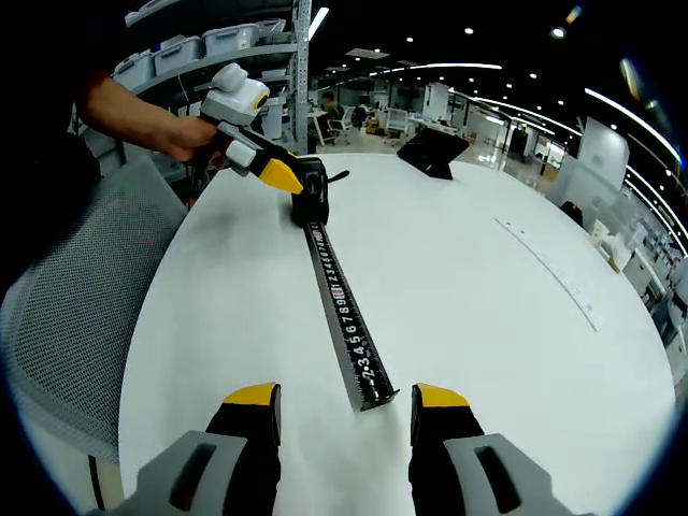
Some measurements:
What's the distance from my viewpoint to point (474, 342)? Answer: about 0.184 m
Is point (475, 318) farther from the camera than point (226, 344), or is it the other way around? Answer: point (475, 318)
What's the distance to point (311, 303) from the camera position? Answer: about 0.208 m
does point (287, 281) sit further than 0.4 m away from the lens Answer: nope
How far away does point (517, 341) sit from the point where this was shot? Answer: about 0.183 m
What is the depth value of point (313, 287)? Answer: about 0.223 m
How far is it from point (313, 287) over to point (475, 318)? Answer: about 0.169 m
